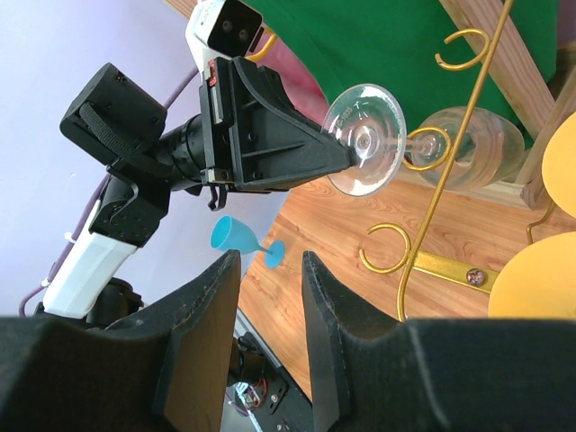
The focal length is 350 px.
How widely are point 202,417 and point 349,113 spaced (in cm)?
19.2

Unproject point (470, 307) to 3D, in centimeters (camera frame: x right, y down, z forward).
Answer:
(26.5, 13.4, 49.8)

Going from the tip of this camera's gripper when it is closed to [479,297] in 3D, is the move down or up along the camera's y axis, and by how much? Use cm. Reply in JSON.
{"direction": "down", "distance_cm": 10.0}

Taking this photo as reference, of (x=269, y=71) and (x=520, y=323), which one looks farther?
(x=269, y=71)

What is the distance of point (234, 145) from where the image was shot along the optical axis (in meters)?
0.26

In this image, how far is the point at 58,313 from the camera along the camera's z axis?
1.445 feet

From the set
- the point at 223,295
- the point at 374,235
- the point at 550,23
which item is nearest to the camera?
the point at 223,295

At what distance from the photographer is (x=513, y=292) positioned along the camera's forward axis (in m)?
0.17

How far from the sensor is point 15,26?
641 millimetres

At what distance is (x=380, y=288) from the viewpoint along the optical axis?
624mm

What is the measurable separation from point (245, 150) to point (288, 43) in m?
0.16

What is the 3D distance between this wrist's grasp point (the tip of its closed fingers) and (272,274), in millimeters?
741

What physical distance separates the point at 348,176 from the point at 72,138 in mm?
230

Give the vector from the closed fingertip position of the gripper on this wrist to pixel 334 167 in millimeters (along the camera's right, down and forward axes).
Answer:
(39, -50, 82)

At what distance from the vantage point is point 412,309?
1.848 ft

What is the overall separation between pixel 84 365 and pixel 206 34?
0.28 meters

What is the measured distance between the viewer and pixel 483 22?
35.7 centimetres

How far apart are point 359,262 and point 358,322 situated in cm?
62.7

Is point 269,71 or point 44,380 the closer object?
point 44,380

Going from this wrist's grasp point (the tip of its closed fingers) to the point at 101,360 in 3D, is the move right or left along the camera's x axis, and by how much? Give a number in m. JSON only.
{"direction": "left", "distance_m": 0.017}

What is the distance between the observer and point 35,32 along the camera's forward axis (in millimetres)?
657

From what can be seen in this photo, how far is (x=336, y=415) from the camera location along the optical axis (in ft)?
0.23

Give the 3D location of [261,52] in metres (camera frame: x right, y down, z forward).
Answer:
(-0.026, -0.172, 0.372)

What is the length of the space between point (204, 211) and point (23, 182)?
39.7 cm

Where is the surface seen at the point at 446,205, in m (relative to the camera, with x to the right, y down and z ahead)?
(0.273, -0.013, 0.590)

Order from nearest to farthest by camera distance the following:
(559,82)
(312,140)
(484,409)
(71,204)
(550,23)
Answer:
1. (484,409)
2. (312,140)
3. (550,23)
4. (559,82)
5. (71,204)

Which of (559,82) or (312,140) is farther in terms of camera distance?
(559,82)
